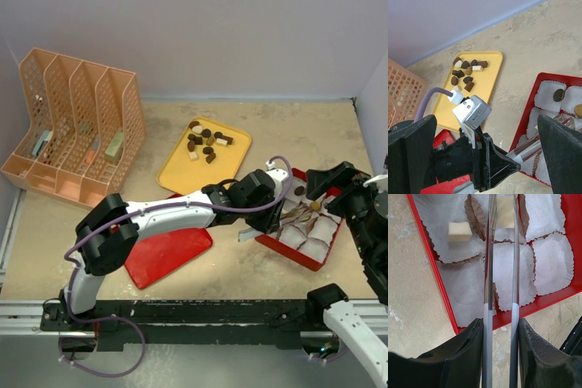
- how far is the paper cup at (551, 258) in front of gripper along the direction its pointing
(Unit: m) Reply in plain English.
- Roughly 0.138 m ahead of the tips.
- Along the approach direction, how far is the pale block at (505, 216) past the fingertips in m? Reply in plain English.
- Close to 0.080 m.
- Does reaching the paper cup at (551, 258) mean moving the hand left or right? Reply in plain English.
- Right, judging by the image.
- Which side of the fingers is the pale block at (505, 216) on, and how far over in m? Reply in plain English.
- From here, 0.003 m right.
